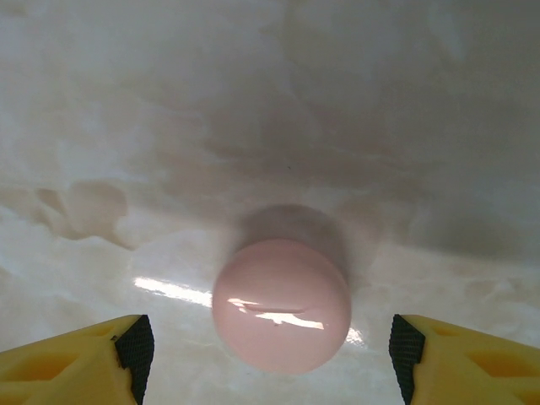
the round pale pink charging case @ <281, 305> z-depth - 11.1 cm
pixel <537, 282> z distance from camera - 11.4 cm
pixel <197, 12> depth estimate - 11.0 cm
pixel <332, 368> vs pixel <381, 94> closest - pixel <381, 94>
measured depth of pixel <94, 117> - 12.4 cm
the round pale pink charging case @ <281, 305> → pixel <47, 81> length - 11.9 cm
